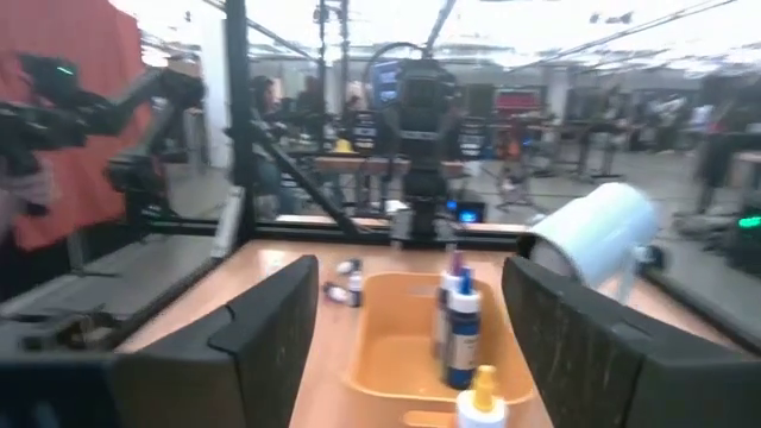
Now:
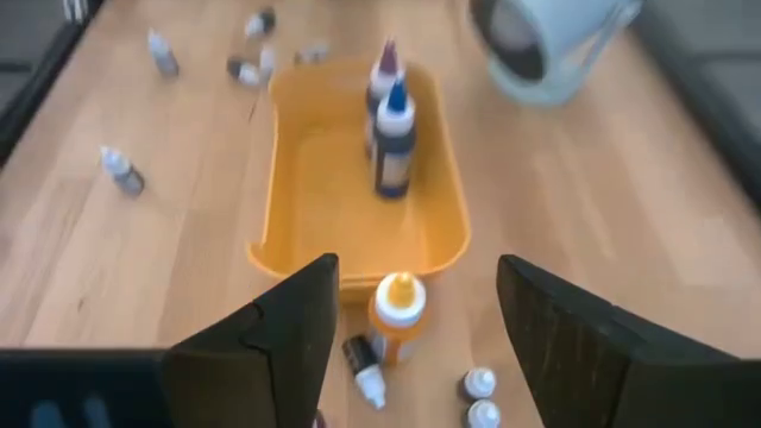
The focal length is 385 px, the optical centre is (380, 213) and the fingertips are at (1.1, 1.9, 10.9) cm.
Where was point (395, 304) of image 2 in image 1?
[478, 405]
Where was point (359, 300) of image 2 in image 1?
out of view
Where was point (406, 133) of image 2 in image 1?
[473, 312]
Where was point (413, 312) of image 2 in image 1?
[495, 418]
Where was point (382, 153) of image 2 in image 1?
[452, 335]
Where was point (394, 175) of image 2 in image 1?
[463, 354]
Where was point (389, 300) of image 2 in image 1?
[472, 401]
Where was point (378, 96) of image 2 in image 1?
[450, 286]
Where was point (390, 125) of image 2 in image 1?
[461, 303]
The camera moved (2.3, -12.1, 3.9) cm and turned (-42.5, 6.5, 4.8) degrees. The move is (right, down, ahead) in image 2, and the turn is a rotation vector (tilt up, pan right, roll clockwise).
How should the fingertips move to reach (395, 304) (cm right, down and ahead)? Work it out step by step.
Match in image 1: (478, 405)
Lens distortion: small
With the camera's turn undone = (478, 405) rotated by (42.5, -6.5, -4.8) degrees = (429, 96)
Parallax in y = 96 − 304 = -208 px
Pixels from centre = 96 − 213 = -117 px
Depth = (focal length × move down − pixels from centre × move ahead) / parallax = (385 × (-12.1) − (-117) × 3.9) / (-208) = (-4658.5 − (-456.3)) / (-208) = -4202.2 / (-208) = 20.2 cm
Right of the camera = (x − centre x) × depth / focal length = (395 − 380) × 20.2 / 385 = 0.8 cm
Down from the camera = (y − centre y) × depth / focal length = (304 − 213) × 20.2 / 385 = 4.8 cm
From the fingertips = (right, down, depth) − fingertips = (0.8, 4.8, 20.2) − (1.1, 1.9, 10.9) = (-0.3, 2.9, 9.3) cm
If I closed now, would that point be between the fingertips? no
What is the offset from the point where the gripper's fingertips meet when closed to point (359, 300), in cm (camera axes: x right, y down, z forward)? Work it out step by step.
Match in image 1: out of view, so can't triangulate
Depth ≈ 28.7 cm
Right of the camera = (x − centre x) × depth / focal length = (359 − 380) × 28.7 / 385 = -1.6 cm
Down from the camera = (y − centre y) × depth / focal length = (300 − 213) × 28.7 / 385 = 6.5 cm
From the fingertips = (right, down, depth) − fingertips = (-1.6, 6.5, 28.7) − (1.1, 1.9, 10.9) = (-2.7, 4.6, 17.8) cm
If I closed now, would that point be between the fingertips? no
